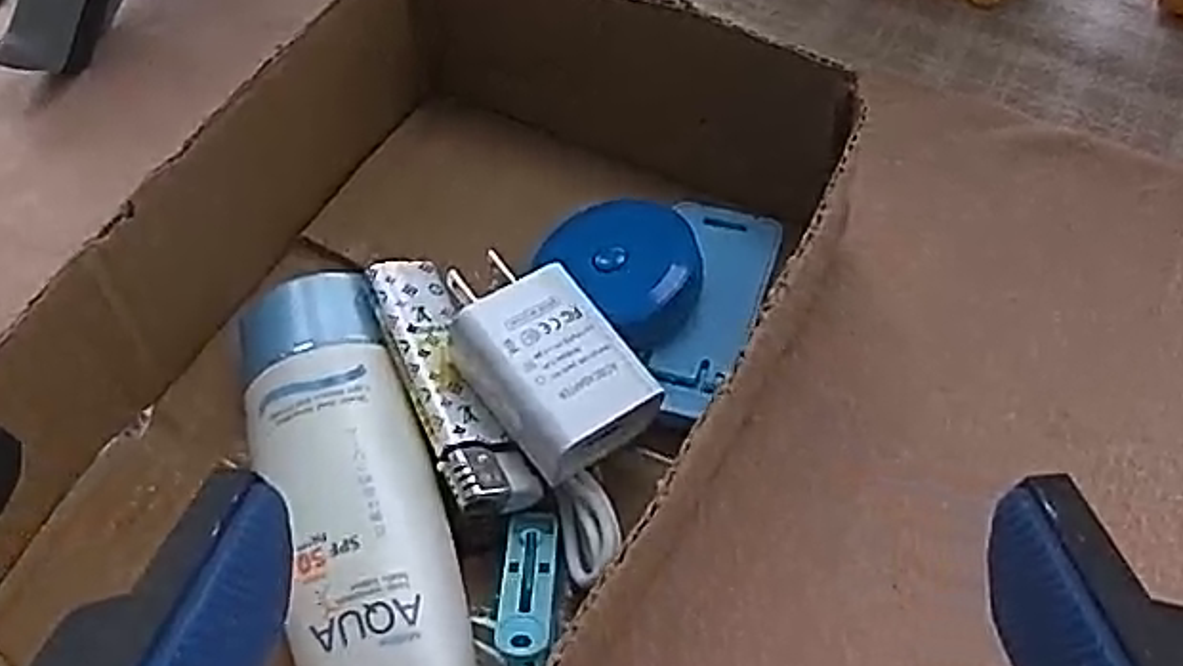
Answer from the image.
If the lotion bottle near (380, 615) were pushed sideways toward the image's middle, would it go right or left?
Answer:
Right
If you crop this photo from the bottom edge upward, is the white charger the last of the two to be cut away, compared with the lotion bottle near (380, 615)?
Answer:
Yes
